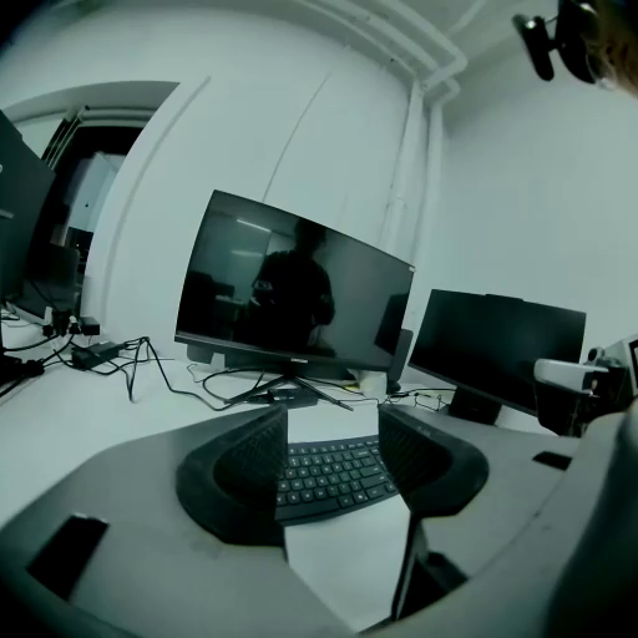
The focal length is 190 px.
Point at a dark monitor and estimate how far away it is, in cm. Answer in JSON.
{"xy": [277, 287], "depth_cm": 43.2}
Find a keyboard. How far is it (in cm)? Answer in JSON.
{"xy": [327, 479], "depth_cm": 22.6}
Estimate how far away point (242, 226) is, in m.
0.381
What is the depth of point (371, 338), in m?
0.550
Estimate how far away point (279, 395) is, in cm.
41.8
